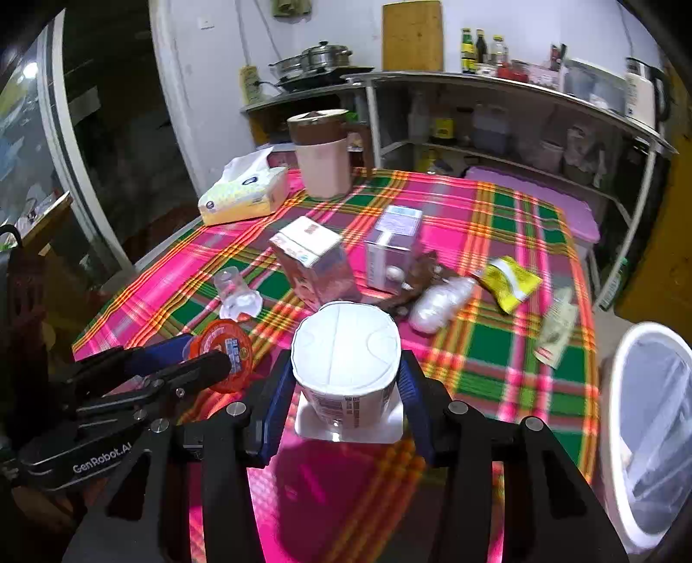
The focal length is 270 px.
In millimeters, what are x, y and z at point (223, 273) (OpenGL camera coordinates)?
(-110, 16, -226)

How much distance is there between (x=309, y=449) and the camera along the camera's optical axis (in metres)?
0.15

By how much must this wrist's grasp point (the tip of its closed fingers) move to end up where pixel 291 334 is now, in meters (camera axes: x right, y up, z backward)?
(-0.045, 0.000, -0.090)

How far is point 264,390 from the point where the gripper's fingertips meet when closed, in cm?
5.1

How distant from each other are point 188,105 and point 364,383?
1.42 m

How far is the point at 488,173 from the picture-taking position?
35.03 inches

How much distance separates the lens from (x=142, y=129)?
4.839 feet

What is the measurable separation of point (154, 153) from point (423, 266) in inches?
101.76

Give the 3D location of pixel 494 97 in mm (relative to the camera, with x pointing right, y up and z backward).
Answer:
(644, 829, -773)

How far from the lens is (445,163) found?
1106mm

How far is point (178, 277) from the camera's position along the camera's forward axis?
30.8 centimetres

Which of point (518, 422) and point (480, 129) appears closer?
point (518, 422)

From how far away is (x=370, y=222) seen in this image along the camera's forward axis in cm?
33.4

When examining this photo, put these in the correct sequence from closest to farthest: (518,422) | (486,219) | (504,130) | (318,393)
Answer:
1. (318,393)
2. (518,422)
3. (486,219)
4. (504,130)

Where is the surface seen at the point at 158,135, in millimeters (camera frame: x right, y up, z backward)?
(-1671, 1400, -1643)

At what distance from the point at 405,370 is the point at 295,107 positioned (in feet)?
4.48

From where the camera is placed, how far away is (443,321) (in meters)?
0.19

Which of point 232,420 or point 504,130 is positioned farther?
point 504,130

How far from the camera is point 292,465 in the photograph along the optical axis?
0.14 m

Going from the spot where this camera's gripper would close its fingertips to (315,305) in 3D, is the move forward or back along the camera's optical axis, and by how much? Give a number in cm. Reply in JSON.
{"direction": "forward", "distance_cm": 9.3}

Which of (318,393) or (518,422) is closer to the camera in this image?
(318,393)

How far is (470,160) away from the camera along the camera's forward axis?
1.01 metres

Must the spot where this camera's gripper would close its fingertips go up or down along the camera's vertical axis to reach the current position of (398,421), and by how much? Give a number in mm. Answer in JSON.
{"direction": "down", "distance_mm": 37}

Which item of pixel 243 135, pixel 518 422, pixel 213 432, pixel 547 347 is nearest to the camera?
pixel 213 432

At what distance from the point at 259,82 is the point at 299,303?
4.734 feet

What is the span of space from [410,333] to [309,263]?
97 mm

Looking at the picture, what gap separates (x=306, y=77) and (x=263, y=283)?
1.04 m
